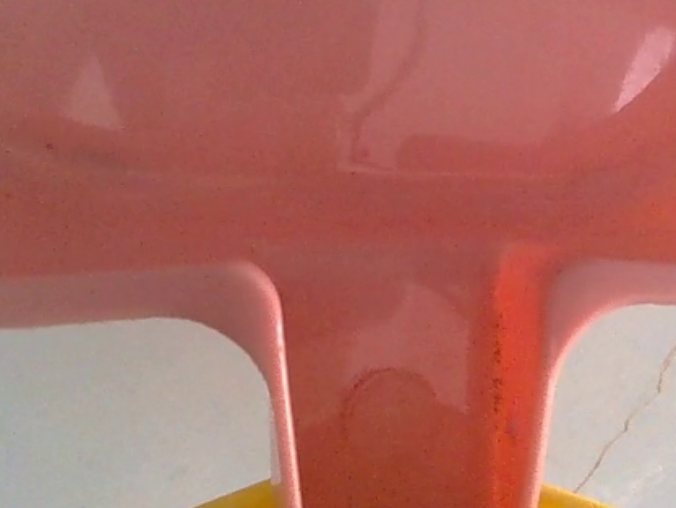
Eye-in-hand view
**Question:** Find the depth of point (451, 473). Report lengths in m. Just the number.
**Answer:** 0.061

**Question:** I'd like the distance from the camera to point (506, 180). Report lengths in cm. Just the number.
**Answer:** 8.5

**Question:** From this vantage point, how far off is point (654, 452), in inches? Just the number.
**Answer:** 6.5

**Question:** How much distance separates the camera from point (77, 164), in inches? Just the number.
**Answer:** 3.4

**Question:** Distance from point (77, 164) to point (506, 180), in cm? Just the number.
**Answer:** 5.7

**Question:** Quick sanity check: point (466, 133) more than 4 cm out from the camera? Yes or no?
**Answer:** Yes.

